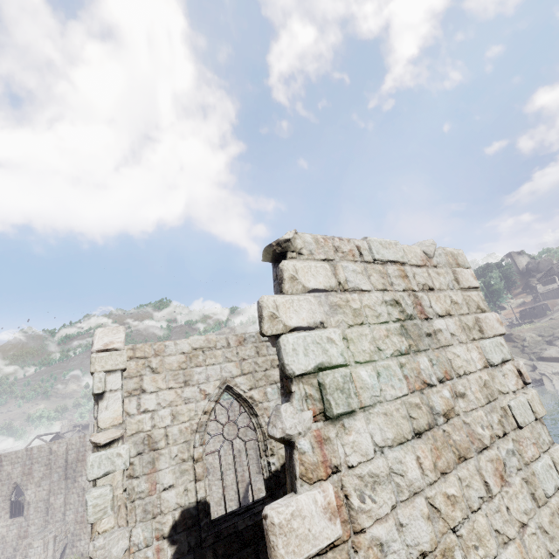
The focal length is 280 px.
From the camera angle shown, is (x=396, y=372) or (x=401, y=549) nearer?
(x=401, y=549)

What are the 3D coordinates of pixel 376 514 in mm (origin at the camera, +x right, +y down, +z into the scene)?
(828, 2020, 2398)

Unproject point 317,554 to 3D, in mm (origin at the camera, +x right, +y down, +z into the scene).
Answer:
(280, 2021, 2057)

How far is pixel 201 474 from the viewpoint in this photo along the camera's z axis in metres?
6.56

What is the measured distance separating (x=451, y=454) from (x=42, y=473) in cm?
3850

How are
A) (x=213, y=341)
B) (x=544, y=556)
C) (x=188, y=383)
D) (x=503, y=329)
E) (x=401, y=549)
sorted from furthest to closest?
(x=213, y=341), (x=188, y=383), (x=503, y=329), (x=544, y=556), (x=401, y=549)

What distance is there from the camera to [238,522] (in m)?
6.54

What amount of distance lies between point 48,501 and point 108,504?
34.3 metres

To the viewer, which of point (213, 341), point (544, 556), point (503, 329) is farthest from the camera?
point (213, 341)

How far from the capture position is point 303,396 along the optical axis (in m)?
2.51

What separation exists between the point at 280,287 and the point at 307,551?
2.10m

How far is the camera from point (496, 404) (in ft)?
12.8

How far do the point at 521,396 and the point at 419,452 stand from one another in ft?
8.59

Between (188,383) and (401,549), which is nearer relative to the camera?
(401,549)

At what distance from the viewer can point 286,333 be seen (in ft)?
8.93

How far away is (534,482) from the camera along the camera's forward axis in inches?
143

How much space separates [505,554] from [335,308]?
10.1ft

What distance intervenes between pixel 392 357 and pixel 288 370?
146 centimetres

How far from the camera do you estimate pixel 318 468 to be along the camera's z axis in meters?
2.32

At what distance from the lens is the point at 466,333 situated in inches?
168

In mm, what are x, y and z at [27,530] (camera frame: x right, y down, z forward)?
(-23032, 22952, 25547)

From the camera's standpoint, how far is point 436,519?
8.77 ft
